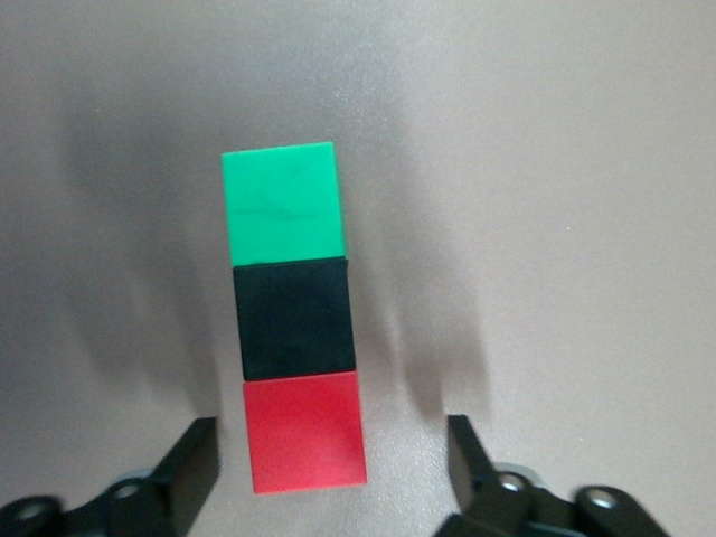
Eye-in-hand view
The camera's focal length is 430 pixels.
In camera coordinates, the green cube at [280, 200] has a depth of 5 inches.
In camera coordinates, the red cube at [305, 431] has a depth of 5 inches.
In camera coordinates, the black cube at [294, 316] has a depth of 5 inches.
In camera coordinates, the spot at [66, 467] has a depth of 6 inches.
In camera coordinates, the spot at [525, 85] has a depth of 7 inches.
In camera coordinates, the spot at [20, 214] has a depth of 6 inches.
